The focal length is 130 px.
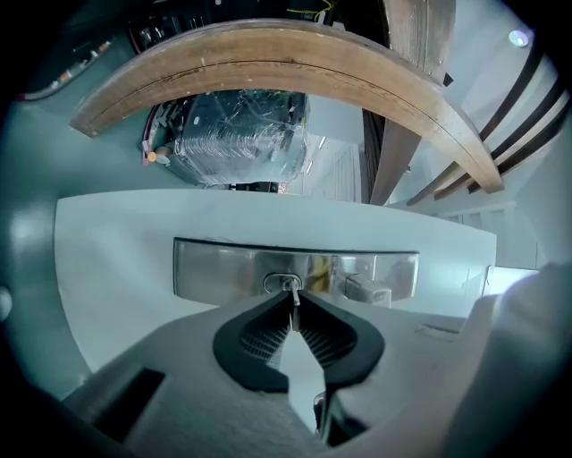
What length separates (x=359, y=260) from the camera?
0.450 ft

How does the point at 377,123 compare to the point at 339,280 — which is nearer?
the point at 339,280

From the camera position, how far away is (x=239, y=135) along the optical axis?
2.022ft

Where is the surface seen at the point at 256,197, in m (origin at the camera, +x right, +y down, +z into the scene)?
(-0.033, -0.032, 0.137)

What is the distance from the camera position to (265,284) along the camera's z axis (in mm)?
126

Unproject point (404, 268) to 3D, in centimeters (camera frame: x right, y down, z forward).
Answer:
(15.7, 5.6, 14.6)

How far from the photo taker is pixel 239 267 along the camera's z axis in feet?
0.412

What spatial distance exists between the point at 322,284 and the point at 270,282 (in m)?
0.053

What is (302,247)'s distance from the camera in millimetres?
135

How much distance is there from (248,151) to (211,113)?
324 mm

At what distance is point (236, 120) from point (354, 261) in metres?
0.835

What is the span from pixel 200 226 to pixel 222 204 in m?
0.034

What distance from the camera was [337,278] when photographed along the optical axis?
0.132 metres

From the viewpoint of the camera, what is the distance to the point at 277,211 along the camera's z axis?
0.138 metres

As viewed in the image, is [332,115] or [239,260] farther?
[332,115]

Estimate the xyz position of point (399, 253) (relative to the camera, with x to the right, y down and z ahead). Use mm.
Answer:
(147, 34, 148)

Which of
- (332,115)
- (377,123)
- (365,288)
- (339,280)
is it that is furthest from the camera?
(332,115)

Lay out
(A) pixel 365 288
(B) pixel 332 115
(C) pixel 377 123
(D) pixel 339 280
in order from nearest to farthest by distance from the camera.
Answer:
(A) pixel 365 288
(D) pixel 339 280
(C) pixel 377 123
(B) pixel 332 115

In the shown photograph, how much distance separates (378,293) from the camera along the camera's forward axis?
10.5 centimetres

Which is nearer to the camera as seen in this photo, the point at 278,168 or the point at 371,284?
the point at 371,284

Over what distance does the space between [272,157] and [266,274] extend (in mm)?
771

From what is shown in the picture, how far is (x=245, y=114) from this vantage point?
22.80 inches

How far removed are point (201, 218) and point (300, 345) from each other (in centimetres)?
18.9
